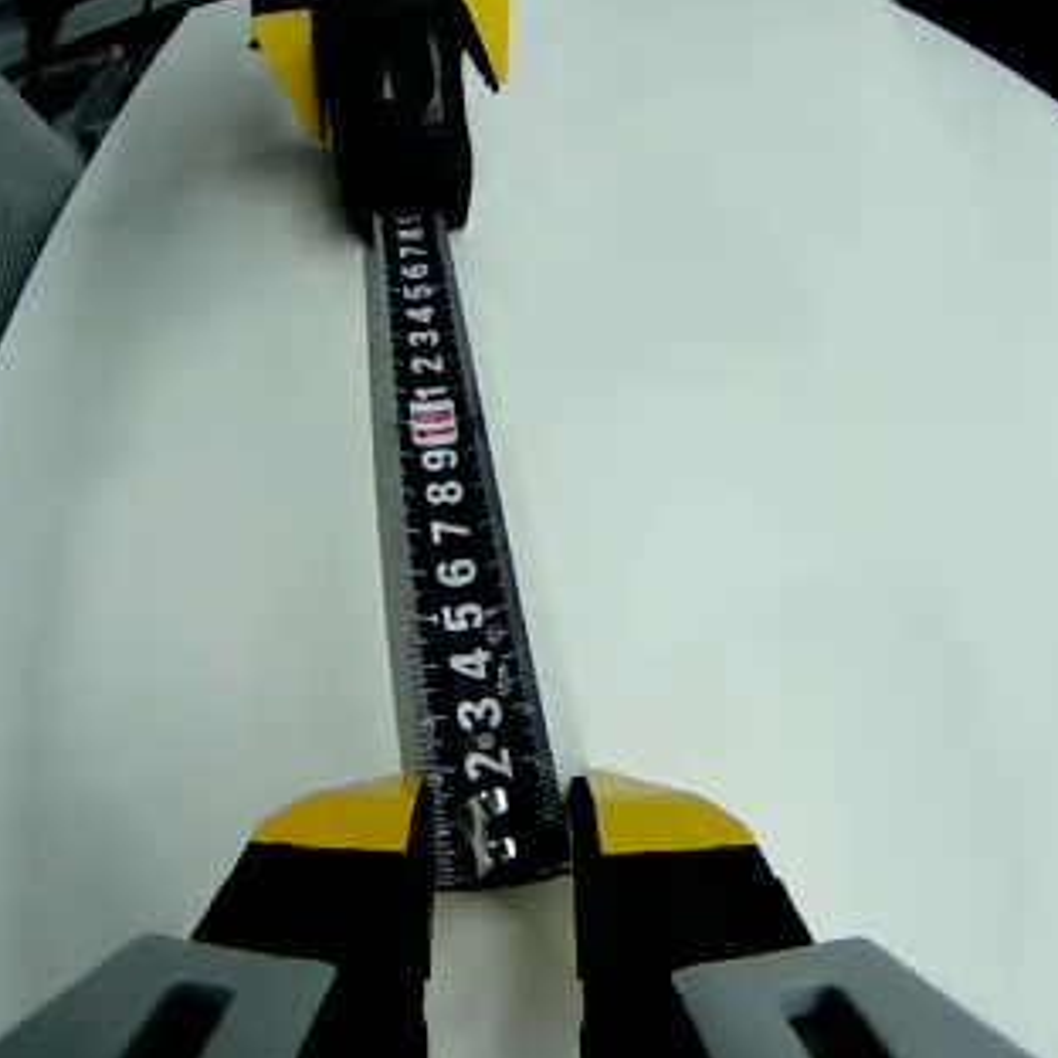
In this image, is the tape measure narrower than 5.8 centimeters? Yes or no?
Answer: Yes
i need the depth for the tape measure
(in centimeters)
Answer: Approximately 14.4 centimeters
